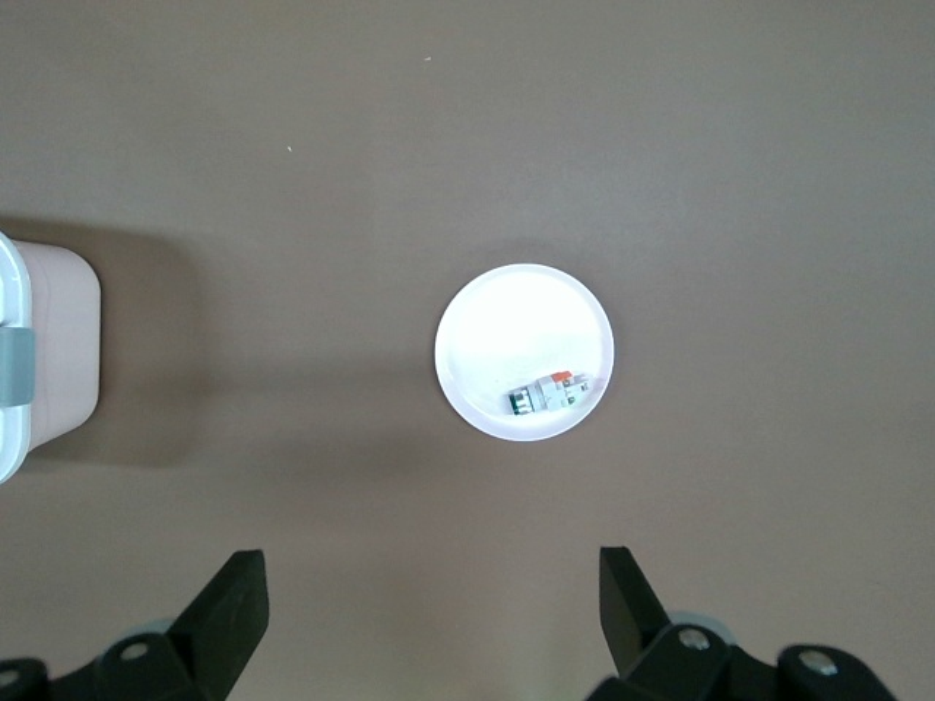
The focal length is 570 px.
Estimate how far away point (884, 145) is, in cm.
56.6
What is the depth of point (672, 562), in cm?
62.4
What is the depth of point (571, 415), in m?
0.591
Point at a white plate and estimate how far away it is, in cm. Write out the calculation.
Location: (523, 322)
Endpoints: (436, 352), (612, 352)
Apparent size = 612 - 436 = 176 px
True size ≈ 18.3 cm
Depth = focal length × true size / apparent size = 570 × 18.3 / 176 = 59.3 cm
